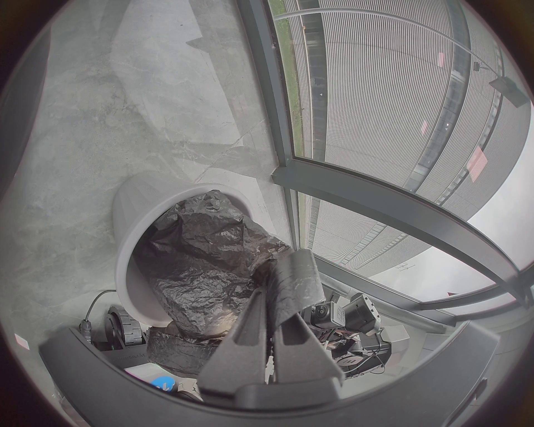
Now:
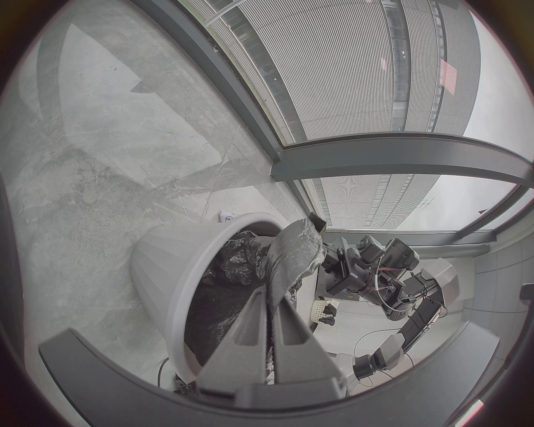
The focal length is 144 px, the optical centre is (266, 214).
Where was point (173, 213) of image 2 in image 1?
[171, 167]
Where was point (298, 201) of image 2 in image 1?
[286, 210]
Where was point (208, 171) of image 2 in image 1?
[217, 146]
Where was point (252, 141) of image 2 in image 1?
[268, 139]
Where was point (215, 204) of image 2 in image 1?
[210, 176]
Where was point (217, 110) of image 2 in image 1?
[250, 98]
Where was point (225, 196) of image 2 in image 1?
[222, 173]
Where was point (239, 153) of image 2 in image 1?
[251, 143]
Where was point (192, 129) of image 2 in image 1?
[221, 105]
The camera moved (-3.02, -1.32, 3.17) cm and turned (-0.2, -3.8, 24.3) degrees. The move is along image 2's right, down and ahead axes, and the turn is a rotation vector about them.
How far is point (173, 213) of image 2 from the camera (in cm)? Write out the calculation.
In image 1: (171, 167)
Lens distortion: too large to triangulate
Depth ~ 27.0 cm
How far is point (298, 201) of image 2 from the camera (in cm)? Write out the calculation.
In image 1: (286, 210)
Lens distortion: small
Without the rotation = (286, 210) rotated by (0.2, 3.8, -24.3) degrees = (292, 199)
Disparity in x = 292 - 298 = -6 px, too small to triangulate
Depth ~ 94.7 cm
